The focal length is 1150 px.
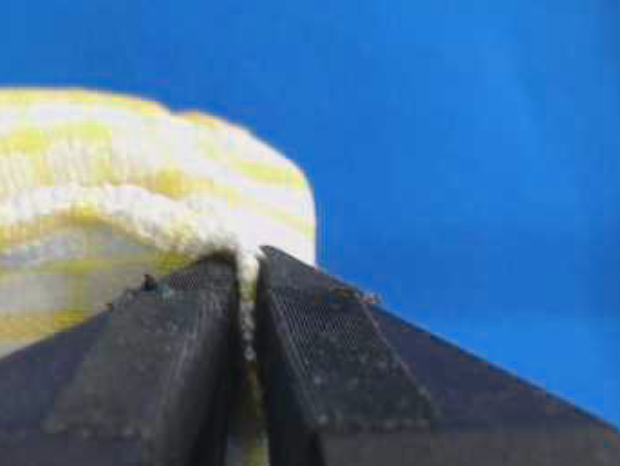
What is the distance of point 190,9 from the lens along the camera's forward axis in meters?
0.27

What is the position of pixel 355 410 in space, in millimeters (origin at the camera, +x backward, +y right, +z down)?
(-86, 3, 13)

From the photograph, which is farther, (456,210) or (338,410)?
(456,210)

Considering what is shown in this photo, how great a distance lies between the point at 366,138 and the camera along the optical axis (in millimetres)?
262

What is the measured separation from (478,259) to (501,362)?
0.02 m

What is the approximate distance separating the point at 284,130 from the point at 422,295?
48mm

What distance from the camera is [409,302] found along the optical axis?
0.808ft

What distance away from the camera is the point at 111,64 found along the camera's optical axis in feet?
0.84

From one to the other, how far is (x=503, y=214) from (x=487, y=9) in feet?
0.18

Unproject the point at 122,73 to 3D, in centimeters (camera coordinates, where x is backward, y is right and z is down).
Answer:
(-25.5, -4.2, -3.6)

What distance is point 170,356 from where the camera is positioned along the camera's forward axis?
10.2 cm

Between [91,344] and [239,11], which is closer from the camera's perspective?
[91,344]

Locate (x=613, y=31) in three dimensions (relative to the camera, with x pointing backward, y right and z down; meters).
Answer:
(-0.292, 0.076, -0.050)

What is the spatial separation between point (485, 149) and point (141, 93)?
0.262ft

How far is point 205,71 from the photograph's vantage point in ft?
0.85

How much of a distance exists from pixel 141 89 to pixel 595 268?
109mm

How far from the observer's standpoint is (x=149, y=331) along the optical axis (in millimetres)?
110

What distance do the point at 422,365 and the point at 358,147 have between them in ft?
0.54

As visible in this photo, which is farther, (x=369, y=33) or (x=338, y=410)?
(x=369, y=33)

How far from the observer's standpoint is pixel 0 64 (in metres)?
0.25

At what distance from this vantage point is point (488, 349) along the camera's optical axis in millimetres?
246
